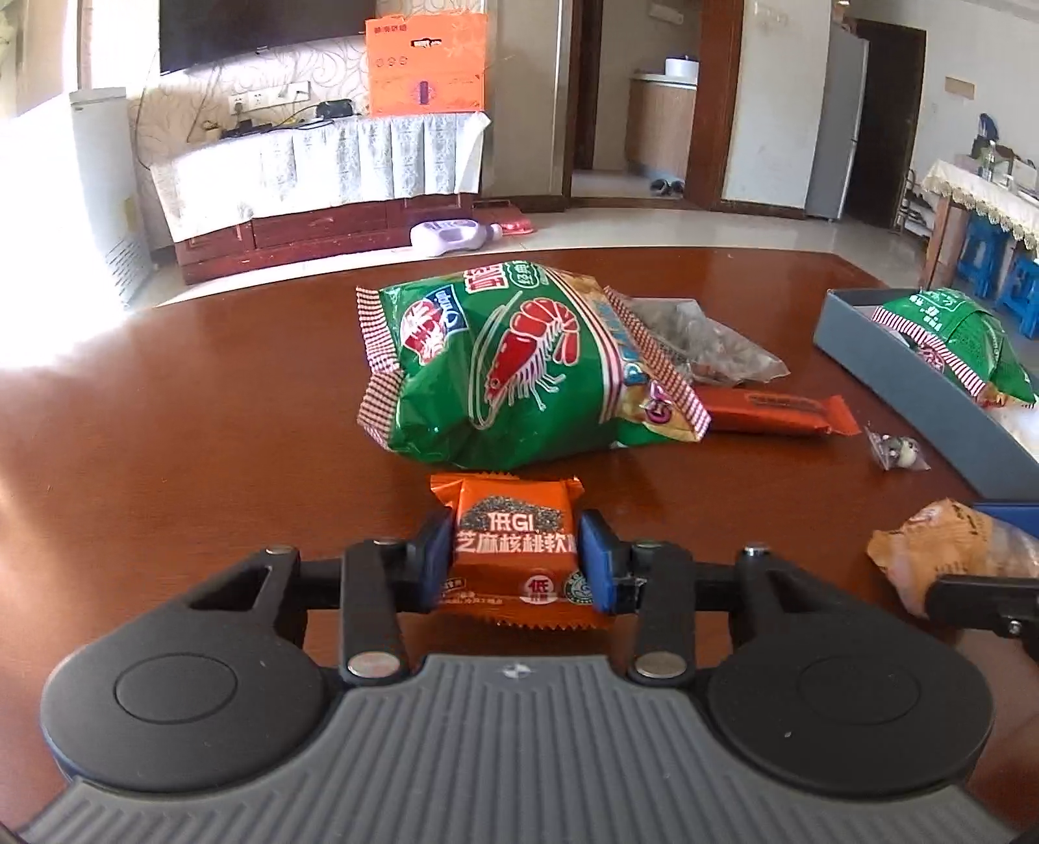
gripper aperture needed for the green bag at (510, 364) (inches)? 3.3 in
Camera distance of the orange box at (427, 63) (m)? 1.321 m
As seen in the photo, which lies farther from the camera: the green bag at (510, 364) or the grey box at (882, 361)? The grey box
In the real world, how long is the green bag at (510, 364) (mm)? 121 mm
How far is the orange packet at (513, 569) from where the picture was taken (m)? 0.128 m
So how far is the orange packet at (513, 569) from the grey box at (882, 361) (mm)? 271 mm
